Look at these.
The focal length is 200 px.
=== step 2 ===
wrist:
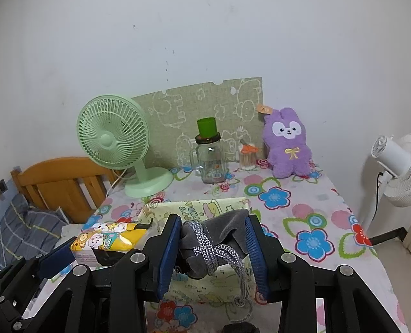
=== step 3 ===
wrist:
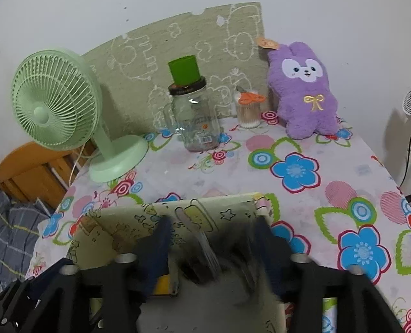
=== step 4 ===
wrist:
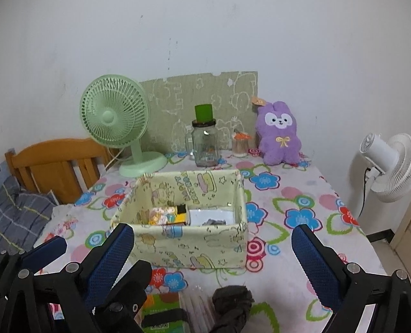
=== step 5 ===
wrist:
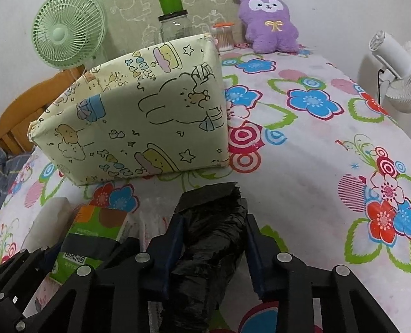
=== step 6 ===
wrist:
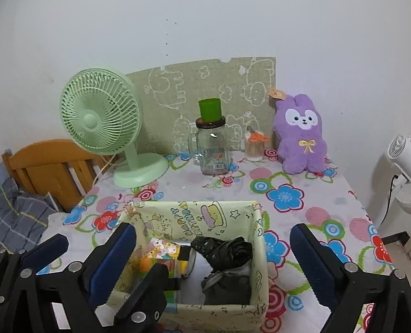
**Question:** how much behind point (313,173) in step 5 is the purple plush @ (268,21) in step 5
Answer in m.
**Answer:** 0.205

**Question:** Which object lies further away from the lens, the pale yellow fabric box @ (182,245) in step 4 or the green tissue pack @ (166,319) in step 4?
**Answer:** pale yellow fabric box

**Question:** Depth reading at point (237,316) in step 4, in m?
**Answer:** 0.165

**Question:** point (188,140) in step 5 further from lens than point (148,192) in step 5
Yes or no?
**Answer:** no

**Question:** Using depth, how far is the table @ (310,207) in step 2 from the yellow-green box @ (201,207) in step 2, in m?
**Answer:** 0.261

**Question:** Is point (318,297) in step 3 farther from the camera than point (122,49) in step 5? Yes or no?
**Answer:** no

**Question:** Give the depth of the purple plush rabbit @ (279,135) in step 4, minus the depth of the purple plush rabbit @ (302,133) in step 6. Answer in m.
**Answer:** 0.124

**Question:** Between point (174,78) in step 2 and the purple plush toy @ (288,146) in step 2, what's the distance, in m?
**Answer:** 0.417

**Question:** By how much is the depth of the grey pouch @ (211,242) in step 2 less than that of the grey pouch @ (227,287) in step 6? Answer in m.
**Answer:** 0.091

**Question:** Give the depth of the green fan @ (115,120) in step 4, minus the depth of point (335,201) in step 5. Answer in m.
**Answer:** 0.345

